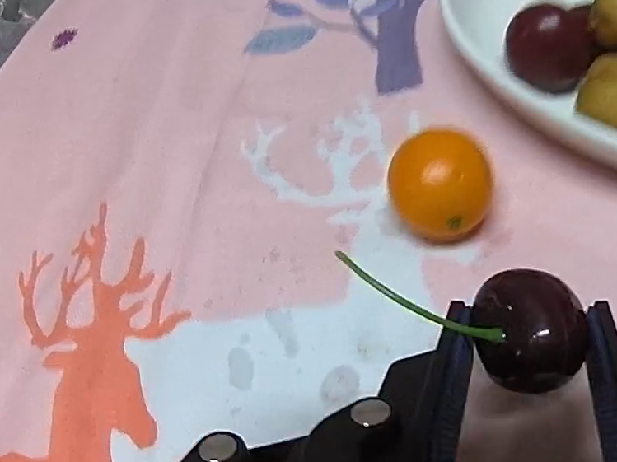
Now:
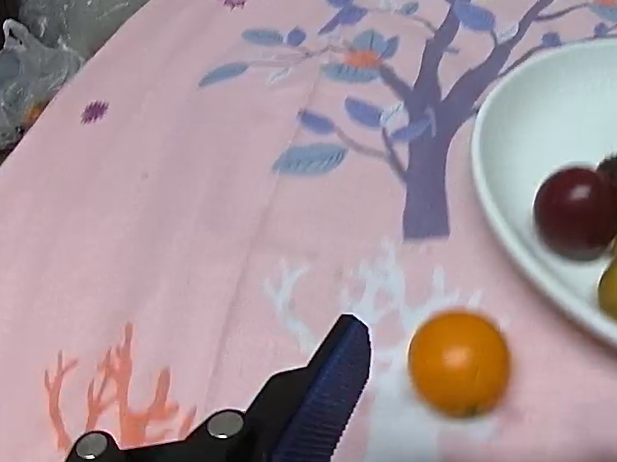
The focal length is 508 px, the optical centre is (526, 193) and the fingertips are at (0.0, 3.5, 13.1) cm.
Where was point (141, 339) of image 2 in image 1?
[115, 215]
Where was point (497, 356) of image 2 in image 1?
[479, 170]
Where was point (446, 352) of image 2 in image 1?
[426, 168]
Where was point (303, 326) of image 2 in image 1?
[280, 178]
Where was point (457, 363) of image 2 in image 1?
[438, 177]
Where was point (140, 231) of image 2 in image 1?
[113, 124]
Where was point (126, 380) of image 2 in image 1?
[100, 255]
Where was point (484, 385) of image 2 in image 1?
[468, 192]
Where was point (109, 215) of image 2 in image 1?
[81, 120]
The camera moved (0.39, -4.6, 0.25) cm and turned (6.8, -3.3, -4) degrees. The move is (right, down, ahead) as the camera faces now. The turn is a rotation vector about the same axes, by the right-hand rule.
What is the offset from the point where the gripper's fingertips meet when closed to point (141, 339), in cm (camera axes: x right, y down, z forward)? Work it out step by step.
Same point in image 1: (115, 215)
Lens distortion: too large to triangulate
Depth ≈ 16.9 cm
Right of the camera ≈ -17.0 cm
Down from the camera ≈ 6.4 cm
From the fingertips = (right, down, depth) - fingertips = (-17.0, 6.4, 16.9) - (0.0, 3.5, 13.1) = (-17.0, 2.9, 3.8) cm
Would the fingertips close on that exact spot? no
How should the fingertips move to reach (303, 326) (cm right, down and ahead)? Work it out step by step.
Same point in image 1: (280, 178)
Lens distortion: too large to triangulate
Depth ≈ 19.5 cm
Right of the camera ≈ -9.5 cm
Down from the camera ≈ 5.6 cm
From the fingertips = (right, down, depth) - fingertips = (-9.5, 5.6, 19.5) - (0.0, 3.5, 13.1) = (-9.5, 2.1, 6.4) cm
Would the fingertips close on that exact spot? no
